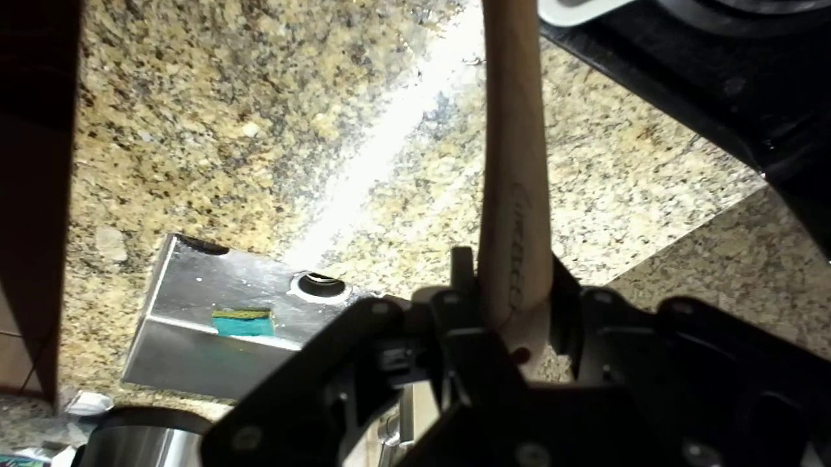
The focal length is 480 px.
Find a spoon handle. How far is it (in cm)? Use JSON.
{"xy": [517, 162], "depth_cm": 14.4}
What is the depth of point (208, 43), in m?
0.356
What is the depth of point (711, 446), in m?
0.071
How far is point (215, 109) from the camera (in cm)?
40.2
